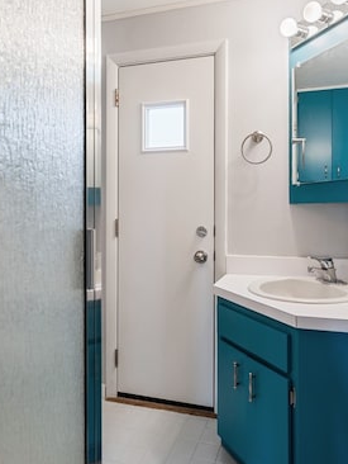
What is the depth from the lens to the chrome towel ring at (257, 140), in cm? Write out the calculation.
Edge pixels: (256, 130), (256, 165)
Actual span parallel to the image plane: about 18.9 cm
Span in the image = 165 - 130 = 35 px
Focal length: about 320 px
Distance from the camera = focal length * actual span / span in the image = 320 * 18.9 / 35 = 172.8 cm
